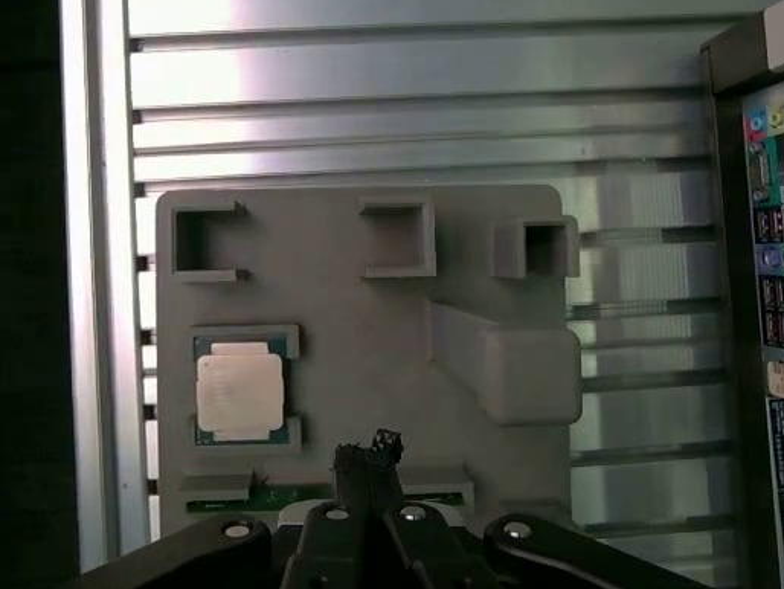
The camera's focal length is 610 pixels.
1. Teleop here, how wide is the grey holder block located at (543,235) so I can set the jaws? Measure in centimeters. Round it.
5 centimetres
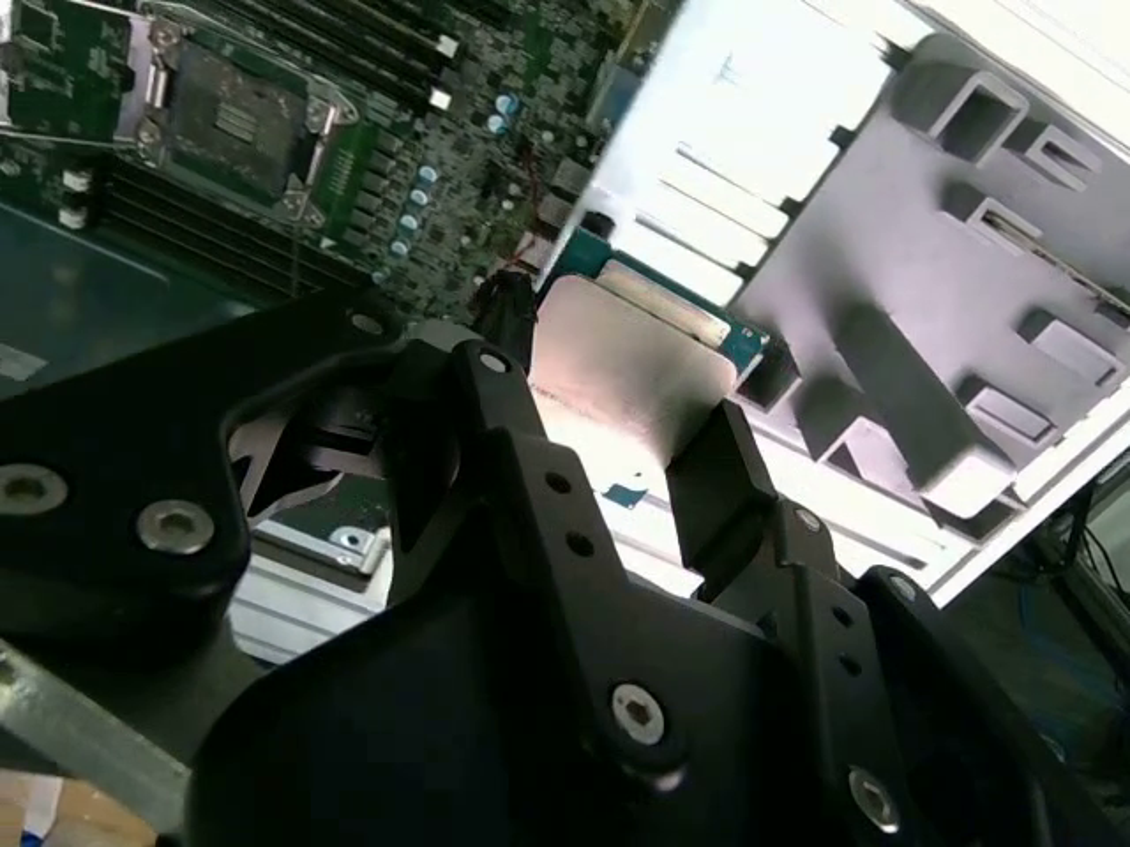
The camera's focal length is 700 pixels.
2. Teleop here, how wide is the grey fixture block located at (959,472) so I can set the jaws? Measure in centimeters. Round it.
3 centimetres
